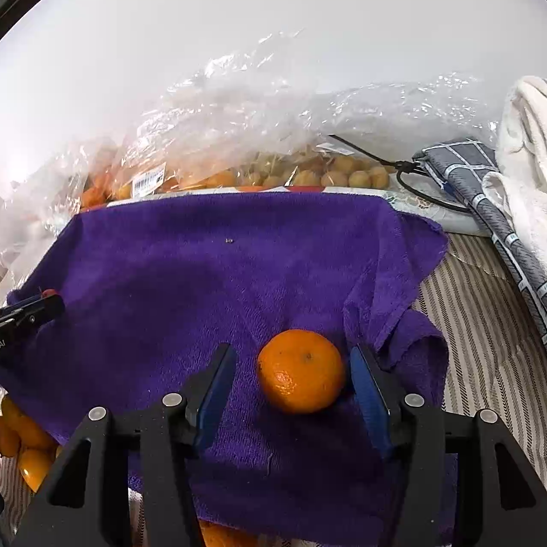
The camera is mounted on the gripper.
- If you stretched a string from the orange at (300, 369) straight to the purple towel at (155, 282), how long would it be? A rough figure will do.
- 0.14 metres.
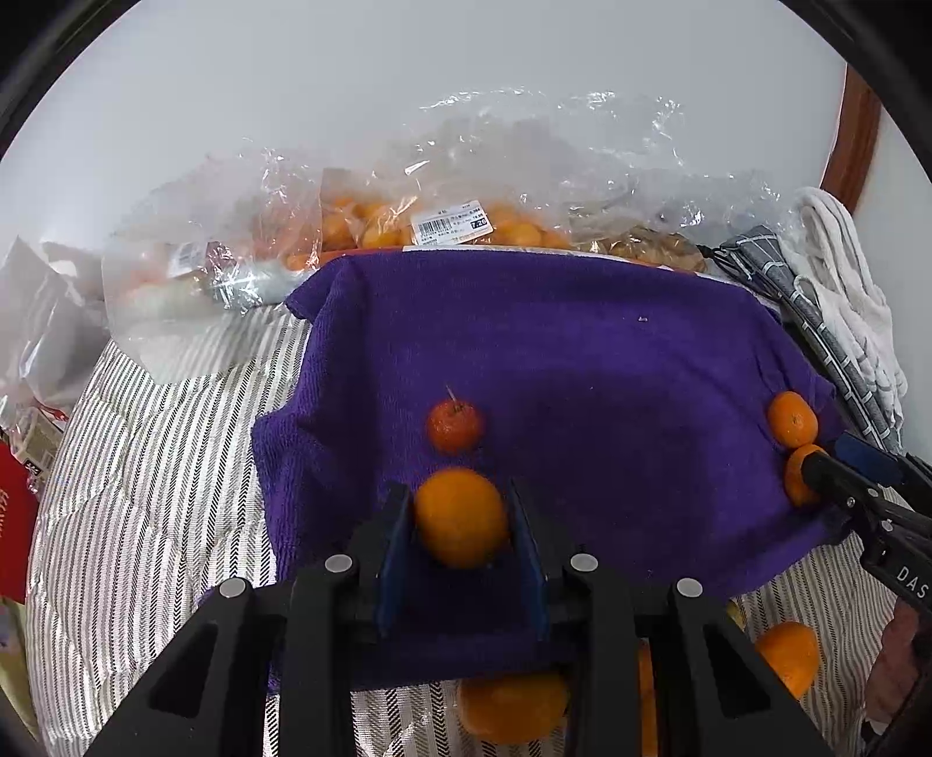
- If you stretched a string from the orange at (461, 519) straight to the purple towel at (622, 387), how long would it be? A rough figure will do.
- 0.13 metres.
